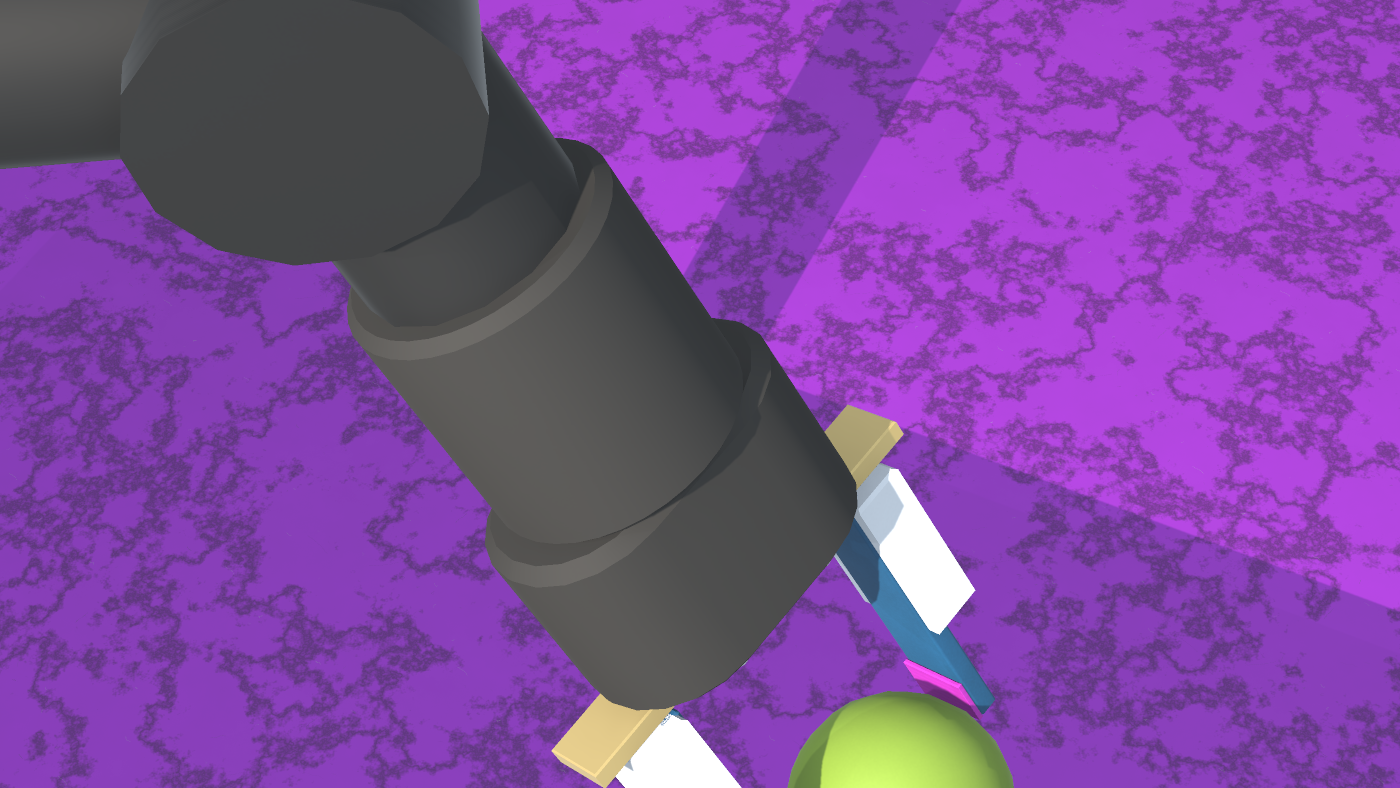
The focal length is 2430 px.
Which of point column 408, row 493 or point column 998, row 74 is the shorter distance from the camera? Answer: point column 408, row 493
Compute the depth of point column 1127, row 251 in camera coordinates. Measure in m. A rough figure will do. Just the number. Answer: 2.1
What is the distance between the camera and point column 794, row 376? Measure in m. A rough figure will do. Just the number. Answer: 2.0
Determine the distance from point column 408, row 493 to point column 998, row 74. Measure in m. A rough figure will do. Just the number. Answer: 0.7
Estimate how far point column 868, row 314 lies from point column 794, row 376 in the physical scene. Measure in m. A rough figure will do. Just the number. Answer: 0.1
